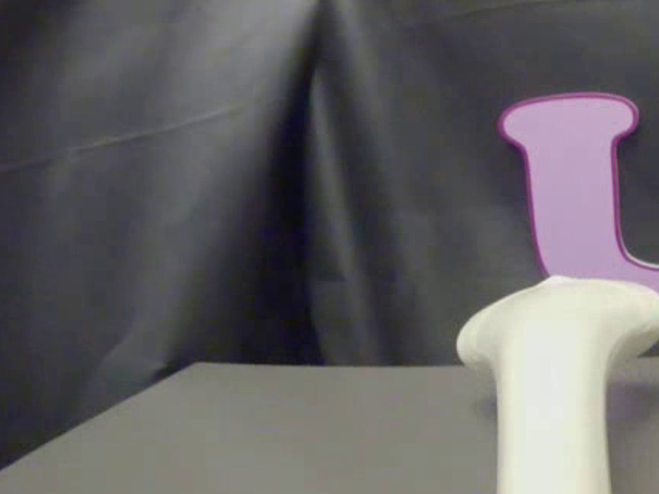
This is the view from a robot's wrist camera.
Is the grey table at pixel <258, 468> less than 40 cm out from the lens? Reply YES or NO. YES.
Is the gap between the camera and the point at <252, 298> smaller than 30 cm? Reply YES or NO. NO.
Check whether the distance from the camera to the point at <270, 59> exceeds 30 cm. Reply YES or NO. YES.
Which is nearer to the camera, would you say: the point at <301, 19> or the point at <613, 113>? The point at <613, 113>.
